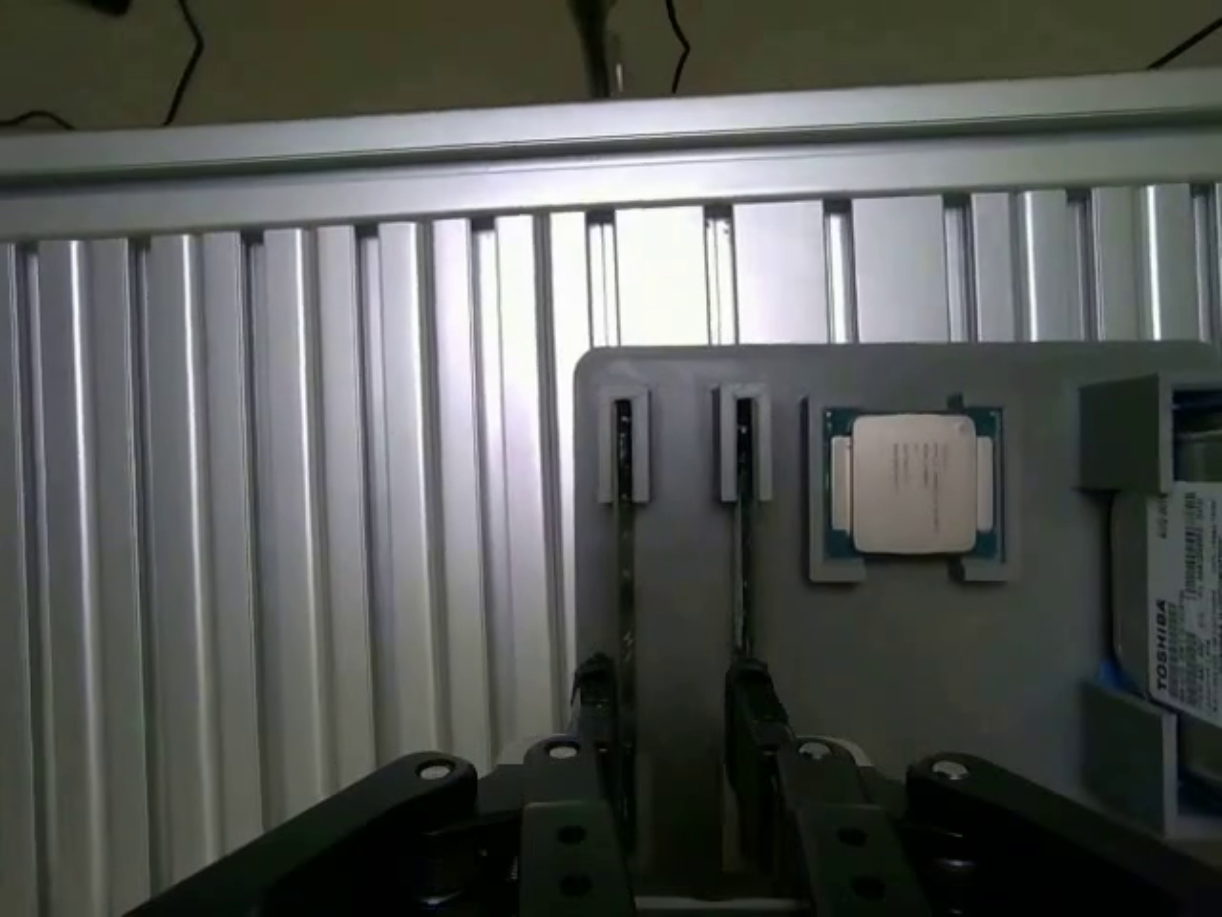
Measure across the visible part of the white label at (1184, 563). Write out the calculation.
Real span ~ 6.0 cm
Edges: (1184, 484), (1184, 709)
Span in the image = 709 - 484 = 225 px
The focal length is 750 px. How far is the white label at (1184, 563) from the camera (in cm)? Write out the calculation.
Distance = focal length * real span / span in the image = 750 * 6.0 / 225 = 20.0 cm
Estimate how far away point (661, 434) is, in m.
0.243
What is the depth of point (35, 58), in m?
1.094
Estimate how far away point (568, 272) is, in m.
0.253
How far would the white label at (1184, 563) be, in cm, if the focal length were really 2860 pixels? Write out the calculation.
Distance = focal length * real span / span in the image = 2860 * 6.0 / 225 = 76.3 cm
